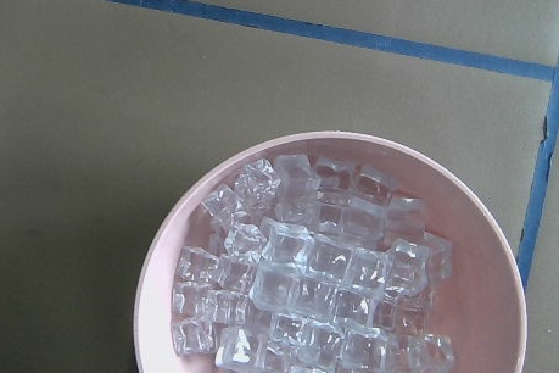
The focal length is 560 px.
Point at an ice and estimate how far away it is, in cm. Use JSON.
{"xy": [191, 334], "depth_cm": 33.8}
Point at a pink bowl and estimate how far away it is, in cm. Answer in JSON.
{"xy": [481, 311], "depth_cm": 31.7}
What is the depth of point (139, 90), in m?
0.388
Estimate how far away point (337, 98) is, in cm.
38.4
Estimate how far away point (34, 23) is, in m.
0.389
